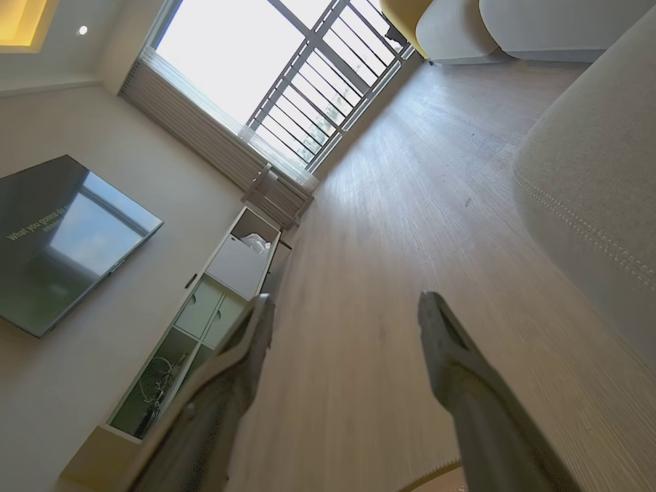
dist the wall screen located at (15, 239) to the low white cabinet located at (197, 326)? Report lengths in metres. Format: JSON Answer: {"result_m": 0.90}
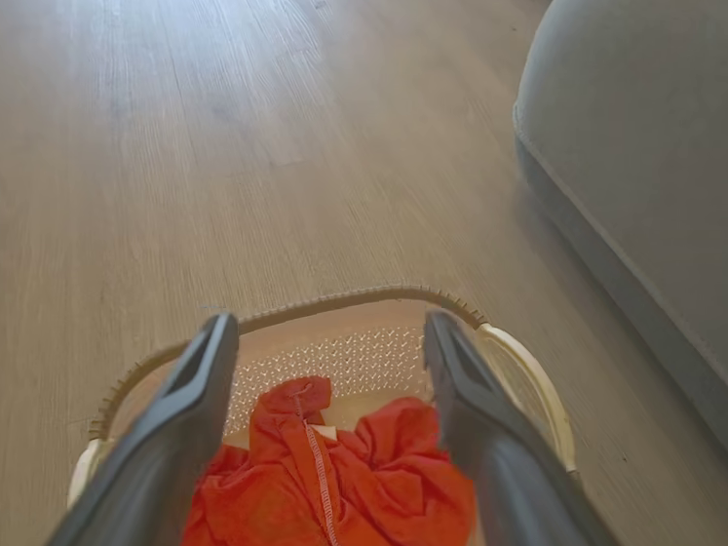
dist the basket located at (349, 301) to pixel (246, 173)? Report lengths in metres. Format: JSON Answer: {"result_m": 0.37}
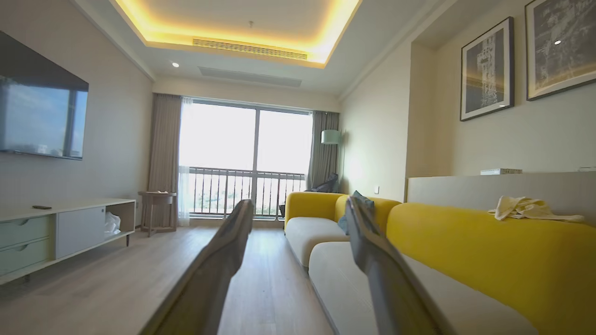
dist pixel (478, 103) to the yellow-backed sofa located at (465, 251)? Report lengths in metres. Format: JSON Answer: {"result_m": 1.17}
